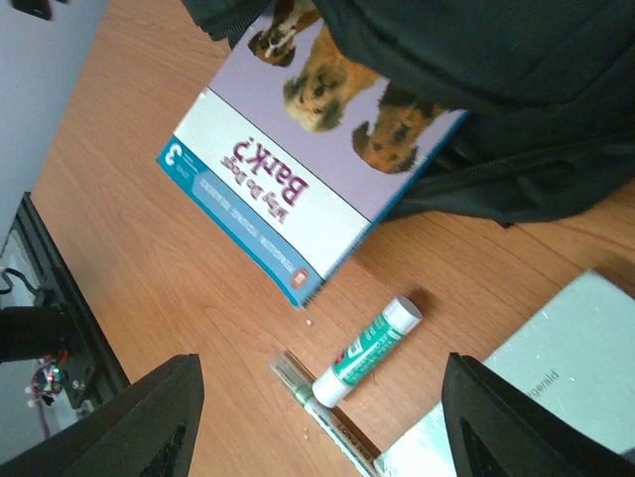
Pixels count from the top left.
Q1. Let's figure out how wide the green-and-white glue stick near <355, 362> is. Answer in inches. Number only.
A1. 0.7

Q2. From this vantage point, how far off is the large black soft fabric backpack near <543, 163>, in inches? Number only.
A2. 7.0

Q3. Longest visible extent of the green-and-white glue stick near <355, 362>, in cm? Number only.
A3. 8.4

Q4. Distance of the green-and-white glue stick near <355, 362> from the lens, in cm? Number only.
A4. 22.9

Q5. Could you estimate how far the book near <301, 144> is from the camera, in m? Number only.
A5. 0.228

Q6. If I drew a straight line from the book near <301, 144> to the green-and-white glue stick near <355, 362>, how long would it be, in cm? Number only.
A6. 13.2

